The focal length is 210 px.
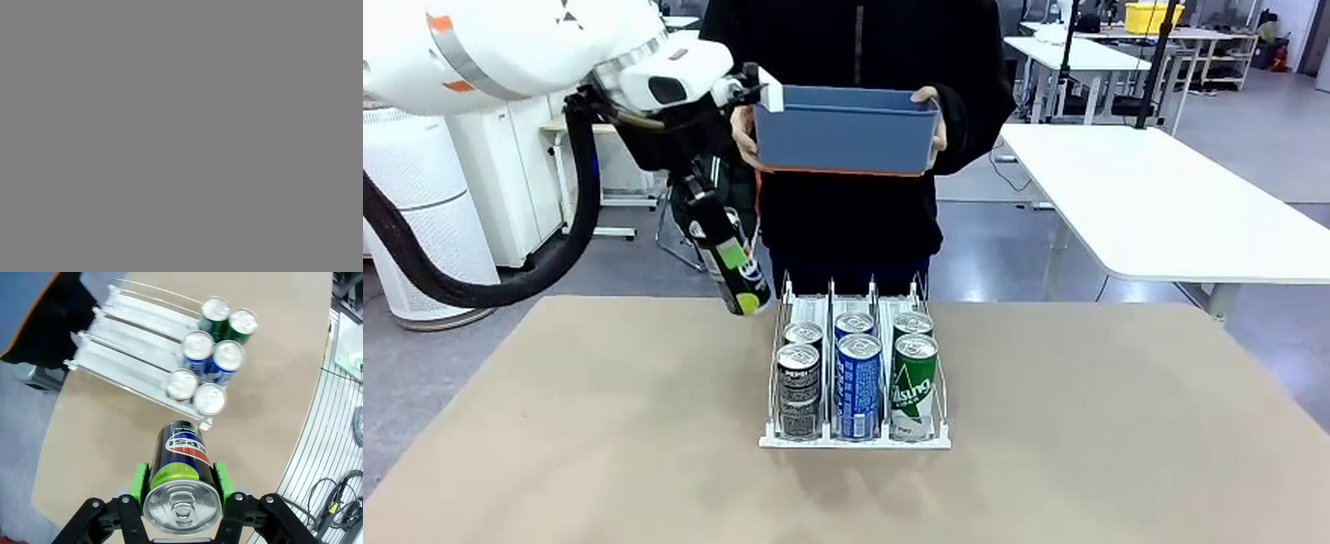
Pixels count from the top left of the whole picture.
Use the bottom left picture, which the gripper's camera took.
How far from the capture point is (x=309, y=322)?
45.5 centimetres

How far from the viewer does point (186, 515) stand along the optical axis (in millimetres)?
110

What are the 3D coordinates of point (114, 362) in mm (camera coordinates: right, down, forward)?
(-160, -111, 459)

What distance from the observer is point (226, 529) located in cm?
7.9

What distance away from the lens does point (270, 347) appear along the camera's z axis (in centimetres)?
45.5

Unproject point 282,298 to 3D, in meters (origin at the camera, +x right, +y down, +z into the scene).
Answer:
(0.281, -0.310, 0.462)

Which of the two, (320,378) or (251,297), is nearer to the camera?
(251,297)

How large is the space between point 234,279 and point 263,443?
439 millimetres

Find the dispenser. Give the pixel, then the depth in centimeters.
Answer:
(125, 346), 46.1 centimeters

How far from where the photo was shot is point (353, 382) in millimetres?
570

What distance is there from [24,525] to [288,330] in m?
2.398

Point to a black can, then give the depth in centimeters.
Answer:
(182,453), 13.3 centimeters

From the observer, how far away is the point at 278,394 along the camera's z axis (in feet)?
1.468

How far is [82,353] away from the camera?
46.3cm

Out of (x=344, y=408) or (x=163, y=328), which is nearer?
(x=163, y=328)

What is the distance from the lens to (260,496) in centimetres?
43.5

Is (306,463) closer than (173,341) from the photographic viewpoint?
No

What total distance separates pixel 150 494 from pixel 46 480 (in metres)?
0.522

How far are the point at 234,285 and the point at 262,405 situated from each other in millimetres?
330
